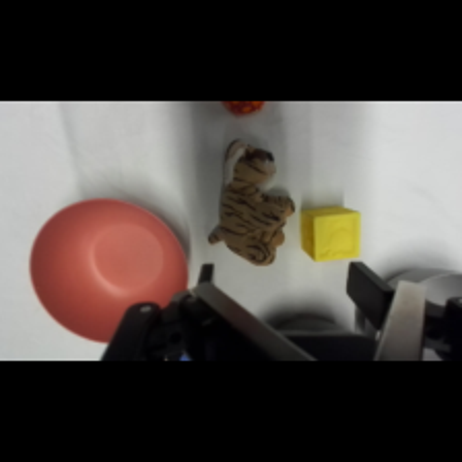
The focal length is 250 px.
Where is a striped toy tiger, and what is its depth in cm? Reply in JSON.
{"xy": [248, 213], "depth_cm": 27.3}
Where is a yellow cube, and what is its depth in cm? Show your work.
Location: (331, 234)
Opposite edges: (302, 234), (359, 234)
Size in pixels = 359 - 302 = 57 px
Physical size ≈ 6.7 cm
Depth = focal length · physical size / size in pixels = 250 · 6.7 / 57 = 29.4 cm
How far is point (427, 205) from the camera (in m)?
0.348
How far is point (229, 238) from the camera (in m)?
0.295
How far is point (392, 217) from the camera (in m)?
0.349
